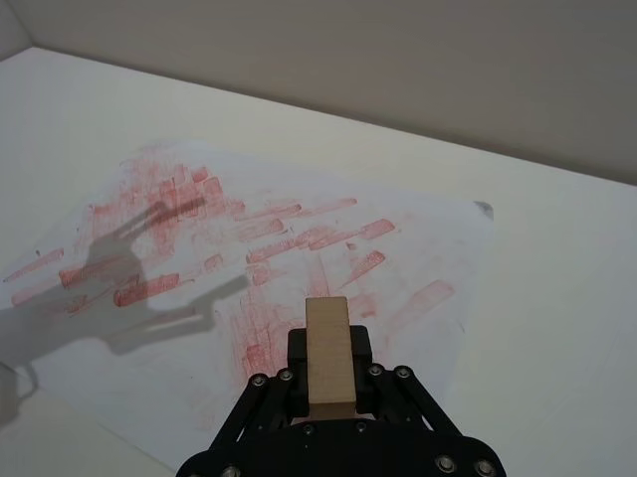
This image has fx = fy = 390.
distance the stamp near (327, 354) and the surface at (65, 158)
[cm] 32.3
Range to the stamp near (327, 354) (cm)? 15.4
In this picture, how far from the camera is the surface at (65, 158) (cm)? 34.8
